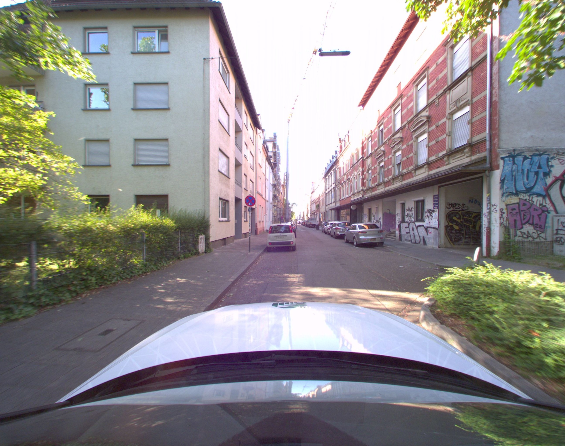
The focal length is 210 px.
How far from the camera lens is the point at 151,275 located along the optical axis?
5747 millimetres

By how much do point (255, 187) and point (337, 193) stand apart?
18350 millimetres

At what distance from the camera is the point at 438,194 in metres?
11.4

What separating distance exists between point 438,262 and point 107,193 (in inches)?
599

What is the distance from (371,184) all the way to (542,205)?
571 inches

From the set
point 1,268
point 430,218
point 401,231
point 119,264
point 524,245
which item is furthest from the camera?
point 401,231

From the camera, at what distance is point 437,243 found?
11499 mm

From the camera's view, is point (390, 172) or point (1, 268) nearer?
point (1, 268)

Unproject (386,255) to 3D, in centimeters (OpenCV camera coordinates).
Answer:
(469, 158, 989)

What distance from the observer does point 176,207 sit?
10488 mm

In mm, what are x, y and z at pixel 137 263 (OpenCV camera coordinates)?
(-4044, 1124, 5740)

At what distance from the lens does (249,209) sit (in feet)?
66.7

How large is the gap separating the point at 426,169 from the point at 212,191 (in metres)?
12.2

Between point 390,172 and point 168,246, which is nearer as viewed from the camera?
point 168,246

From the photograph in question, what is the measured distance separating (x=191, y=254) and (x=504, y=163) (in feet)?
41.9

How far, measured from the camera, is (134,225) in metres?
5.88

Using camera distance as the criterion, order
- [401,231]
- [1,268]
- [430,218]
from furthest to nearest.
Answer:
[401,231], [430,218], [1,268]

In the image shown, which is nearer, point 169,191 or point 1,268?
point 1,268

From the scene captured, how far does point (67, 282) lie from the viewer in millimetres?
3917

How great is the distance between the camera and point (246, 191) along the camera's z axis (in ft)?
62.6

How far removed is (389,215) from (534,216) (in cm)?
1041

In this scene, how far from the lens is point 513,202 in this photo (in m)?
8.08

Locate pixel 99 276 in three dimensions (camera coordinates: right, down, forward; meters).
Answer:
(-4.02, 1.17, 4.56)
